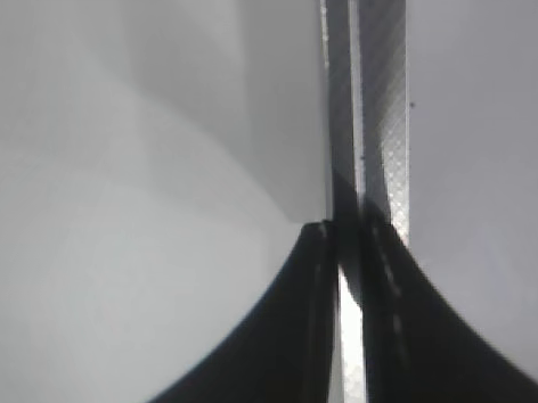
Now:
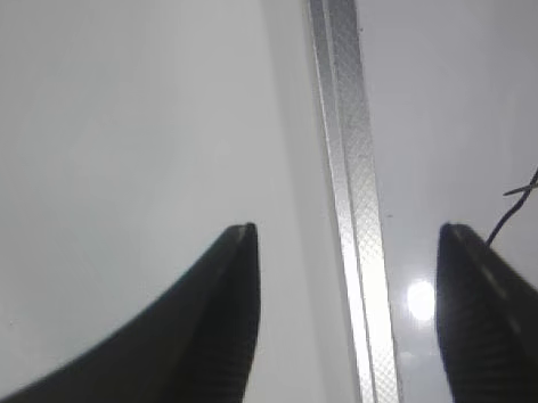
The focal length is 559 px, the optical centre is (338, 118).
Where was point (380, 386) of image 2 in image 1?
out of view
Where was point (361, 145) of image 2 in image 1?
hidden
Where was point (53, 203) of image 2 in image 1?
out of view
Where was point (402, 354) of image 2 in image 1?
out of view
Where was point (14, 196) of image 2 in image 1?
out of view
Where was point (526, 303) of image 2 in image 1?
on the gripper
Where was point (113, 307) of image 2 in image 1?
out of view
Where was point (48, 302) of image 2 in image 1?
out of view
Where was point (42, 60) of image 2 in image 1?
out of view
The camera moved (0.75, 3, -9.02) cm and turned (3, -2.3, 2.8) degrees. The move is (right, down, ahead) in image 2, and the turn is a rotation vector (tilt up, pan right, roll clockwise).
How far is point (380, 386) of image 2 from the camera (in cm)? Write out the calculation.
Same point in image 1: out of view, so can't triangulate
Depth: about 27.1 cm
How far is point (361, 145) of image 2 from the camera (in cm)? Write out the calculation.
Same point in image 1: hidden, so can't triangulate
Depth: about 23.0 cm
